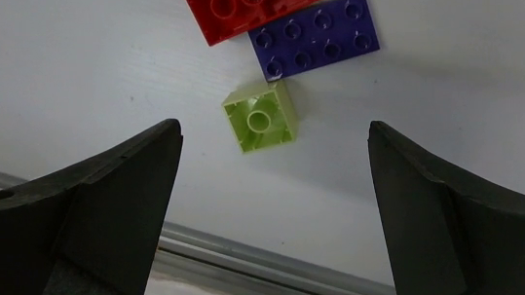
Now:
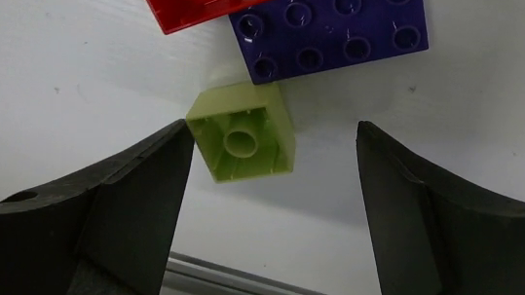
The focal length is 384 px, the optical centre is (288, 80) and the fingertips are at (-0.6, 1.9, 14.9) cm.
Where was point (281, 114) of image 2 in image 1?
[286, 101]
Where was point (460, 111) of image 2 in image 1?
[411, 95]
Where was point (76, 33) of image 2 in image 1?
[148, 57]
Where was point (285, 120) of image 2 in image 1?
[290, 106]
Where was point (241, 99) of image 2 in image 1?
[258, 90]
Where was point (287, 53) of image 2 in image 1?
[287, 57]
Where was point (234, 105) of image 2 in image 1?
[254, 94]
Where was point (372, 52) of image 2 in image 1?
[341, 52]
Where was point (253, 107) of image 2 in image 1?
[267, 94]
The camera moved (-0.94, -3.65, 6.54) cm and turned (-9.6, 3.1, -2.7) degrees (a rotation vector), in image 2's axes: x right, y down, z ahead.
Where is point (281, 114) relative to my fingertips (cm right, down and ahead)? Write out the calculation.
In image 1: (286, 101)
Lens distortion: small
Corrected for the turn = (286, 101) rotated by (9.6, -3.1, 2.7) degrees = (266, 36)
Disparity in y = 36 - 114 = -78 px
Pixels from centre = 36 - 80 = -44 px
Depth = (focal length * move down - pixels from centre * move ahead) / disparity = (384 * (-3.65) - (-44) * 6.54) / (-78) = (-1401.6 - (-287.76)) / (-78) = -1113.84 / (-78) = 14.3 cm
Right of the camera = (x - centre x) * depth / focal length = (281 - 288) * 14.3 / 384 = -0.3 cm
Down from the camera = (y - centre y) * depth / focal length = (114 - 80) * 14.3 / 384 = 1.3 cm
From the fingertips = (right, down, depth) - fingertips = (-0.3, 1.3, 14.3) - (-0.6, 1.9, 14.9) = (0.3, -0.6, -0.6) cm
Would closing now pinch that exact spot? yes
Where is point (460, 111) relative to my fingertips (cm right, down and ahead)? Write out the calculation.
In image 1: (411, 95)
Lens distortion: small
Corrected for the turn = (411, 95) rotated by (9.6, -3.1, 2.7) degrees = (390, 36)
Disparity in y = 36 - 111 = -75 px
Pixels from centre = 36 - 80 = -44 px
Depth = (focal length * move down - pixels from centre * move ahead) / disparity = (384 * (-3.65) - (-44) * 6.54) / (-75) = (-1401.6 - (-287.76)) / (-75) = -1113.84 / (-75) = 14.9 cm
Right of the camera = (x - centre x) * depth / focal length = (460 - 288) * 14.9 / 384 = 6.7 cm
Down from the camera = (y - centre y) * depth / focal length = (111 - 80) * 14.9 / 384 = 1.2 cm
From the fingertips = (right, down, depth) - fingertips = (6.7, 1.2, 14.9) - (-0.6, 1.9, 14.9) = (7.3, -0.7, 0.0) cm
Would closing now pinch that exact spot? no
